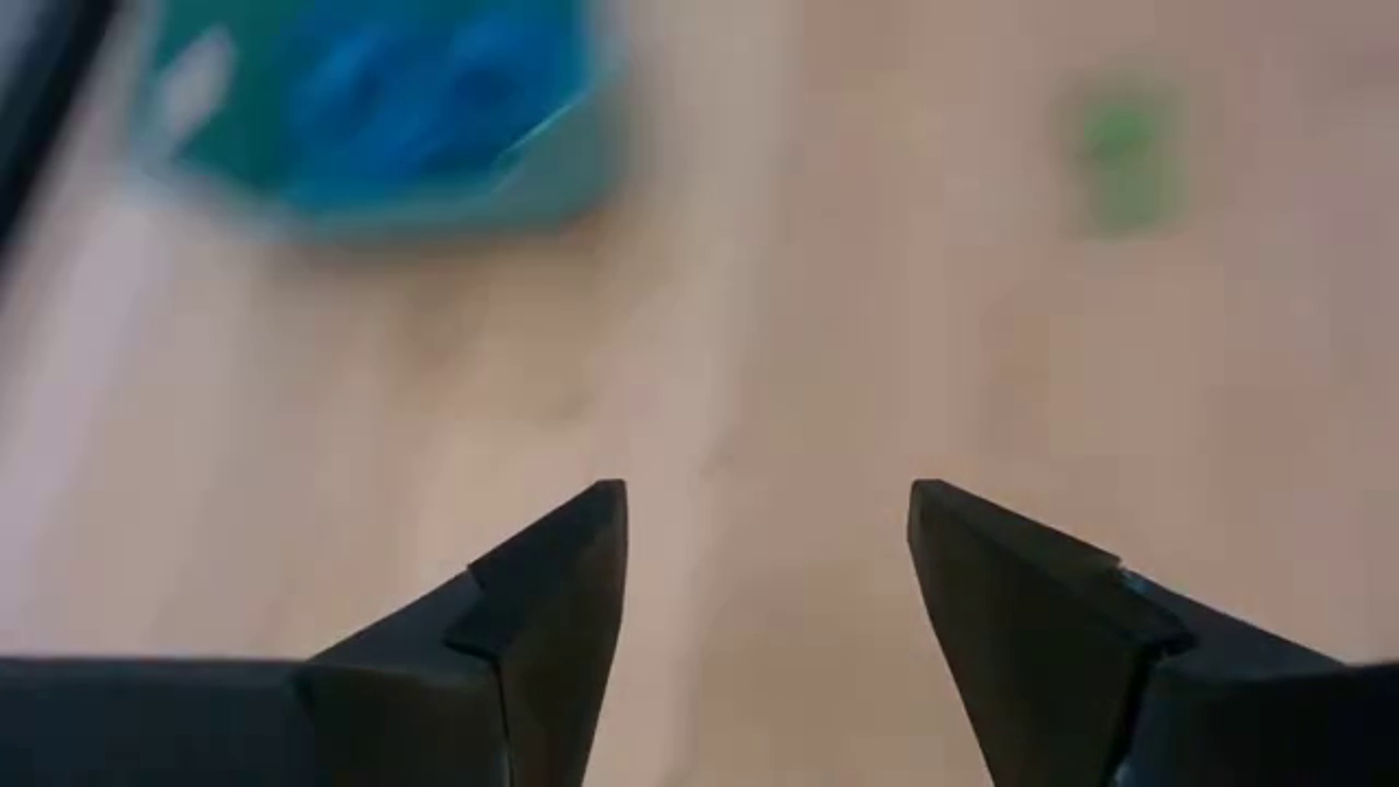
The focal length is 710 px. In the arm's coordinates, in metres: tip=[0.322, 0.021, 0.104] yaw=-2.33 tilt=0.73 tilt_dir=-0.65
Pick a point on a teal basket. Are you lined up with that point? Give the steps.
Teal basket: at (221, 145)
Going straight down, the gripper lands at: (774, 596)
Error right in the picture ≈ -0.197 m
Error up in the picture ≈ 0.158 m
Picture right, in the arm's axes = (cos(yaw), sin(yaw)) = (cos(-2.33), sin(-2.33)) = (-0.688, -0.725)
Picture up, in the arm's axes = (-sin(yaw), cos(yaw)) = (0.725, -0.688)
Move = error right × picture right + error up × picture up = -0.197 × (-0.688, -0.725) + 0.158 × (0.725, -0.688) = (0.250, 0.034) m
New position = tip + move = (0.322, 0.021) + (0.250, 0.034) = (0.572, 0.055) m
Length of the move = √(0.250² + 0.034²) = 0.252 m
Lined up (within 0.02 m)? 0.252 ≥ 0.02, so no
